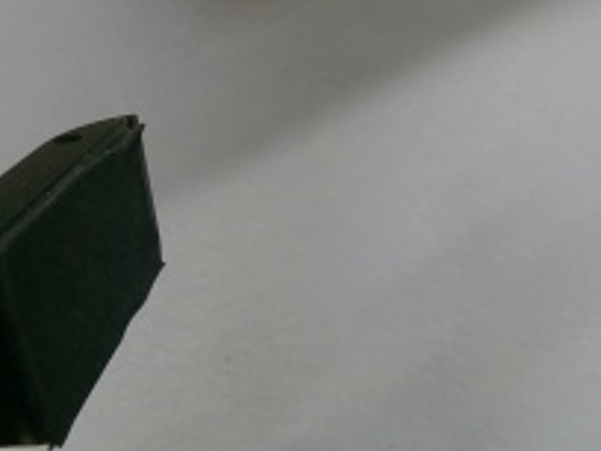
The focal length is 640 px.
Query: How much extra distance from the camera does the spot at pixel [27, 60] have compared with the spot at pixel [375, 269] in centimetres? Roughly is fine.
Result: 6
Query: How far does the camera sit from the spot at pixel [408, 116] in centimetres? Roughly is fine.
Result: 21
Query: Given 30 centimetres, is the spot at pixel [570, 231] nearer the camera than that? (Y/N)
Result: Y
Query: Which is closer to where the photo was taken from, the spot at pixel [369, 269] or the spot at pixel [514, 25]?
Result: spot at pixel [369, 269]
Query: What distance is there between the spot at pixel [375, 269] and the spot at pixel [408, 116] in centimetres? Roughly is fine.
Result: 6
